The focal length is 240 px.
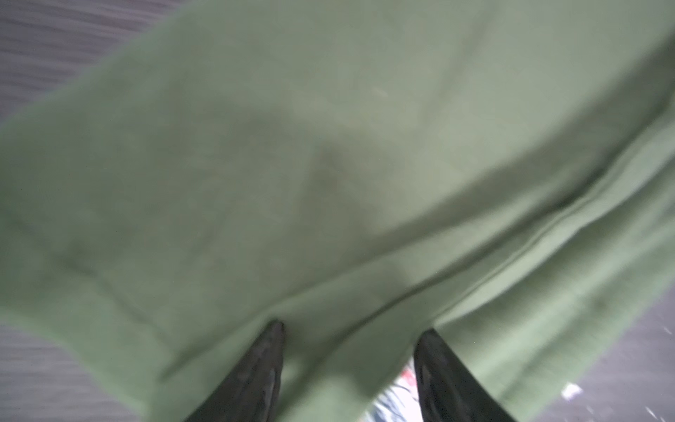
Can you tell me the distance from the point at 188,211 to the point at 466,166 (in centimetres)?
11.2

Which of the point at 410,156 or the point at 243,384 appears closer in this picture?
the point at 243,384

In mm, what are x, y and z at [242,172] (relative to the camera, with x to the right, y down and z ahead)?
(-38, -12, 92)

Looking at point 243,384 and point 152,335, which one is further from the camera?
point 152,335

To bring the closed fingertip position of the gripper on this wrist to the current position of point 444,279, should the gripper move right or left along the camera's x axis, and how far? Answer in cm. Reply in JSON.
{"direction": "right", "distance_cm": 4.7}

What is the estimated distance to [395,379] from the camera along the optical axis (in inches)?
4.17

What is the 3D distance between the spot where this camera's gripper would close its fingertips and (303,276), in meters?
0.028

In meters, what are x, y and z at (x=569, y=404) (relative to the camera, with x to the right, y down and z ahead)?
(0.124, 0.101, 0.128)

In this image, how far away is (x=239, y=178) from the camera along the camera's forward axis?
0.302 feet

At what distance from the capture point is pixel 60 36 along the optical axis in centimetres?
7.9

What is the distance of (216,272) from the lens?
0.092 meters

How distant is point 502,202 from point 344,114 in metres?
0.076

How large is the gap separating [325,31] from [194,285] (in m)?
0.105

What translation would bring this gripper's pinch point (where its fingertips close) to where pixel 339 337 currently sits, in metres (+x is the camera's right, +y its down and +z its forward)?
(0.000, 0.004, 0.008)

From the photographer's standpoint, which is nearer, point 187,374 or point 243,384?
point 243,384

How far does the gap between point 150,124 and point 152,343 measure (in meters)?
0.079

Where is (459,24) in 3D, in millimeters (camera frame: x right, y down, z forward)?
(48, -68, 94)

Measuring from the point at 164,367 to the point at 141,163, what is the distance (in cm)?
7.5

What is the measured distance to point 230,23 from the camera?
0.285 ft

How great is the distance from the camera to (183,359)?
94 mm

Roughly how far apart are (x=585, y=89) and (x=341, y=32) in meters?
0.107

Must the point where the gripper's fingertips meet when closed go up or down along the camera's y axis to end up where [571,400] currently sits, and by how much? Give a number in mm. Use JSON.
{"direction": "down", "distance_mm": 49}

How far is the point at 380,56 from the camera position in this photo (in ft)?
0.308

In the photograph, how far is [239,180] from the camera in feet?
0.302

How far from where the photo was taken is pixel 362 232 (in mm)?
99
